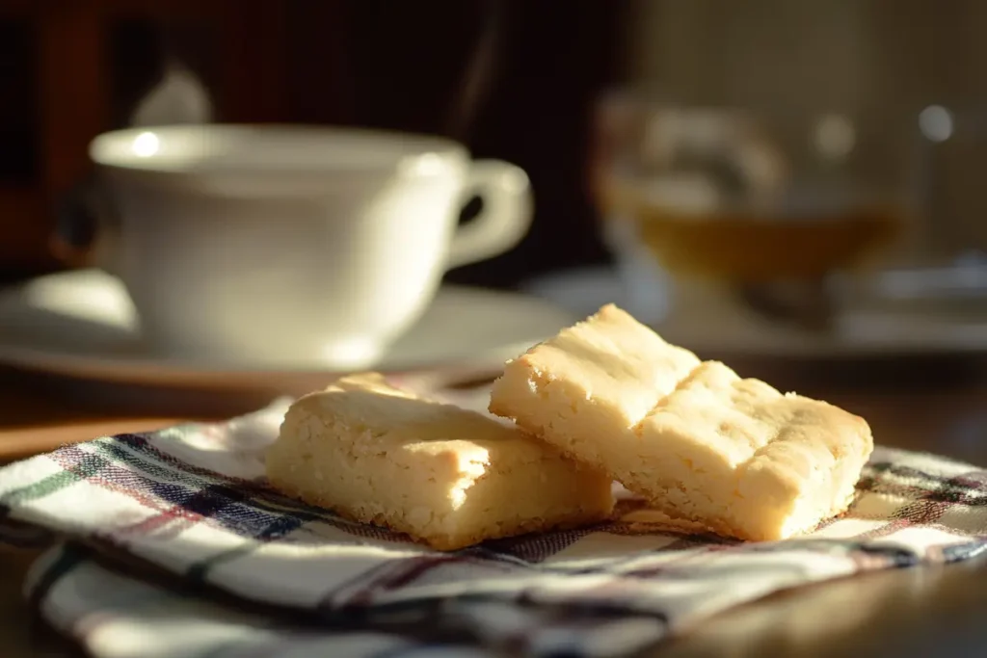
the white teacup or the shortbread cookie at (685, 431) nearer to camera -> the shortbread cookie
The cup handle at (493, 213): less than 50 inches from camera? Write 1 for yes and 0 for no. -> 1
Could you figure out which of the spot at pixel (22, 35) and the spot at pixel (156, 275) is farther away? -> the spot at pixel (22, 35)
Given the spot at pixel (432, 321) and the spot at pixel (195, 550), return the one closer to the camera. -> the spot at pixel (195, 550)
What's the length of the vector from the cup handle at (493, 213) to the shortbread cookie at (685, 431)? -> 7.7 inches
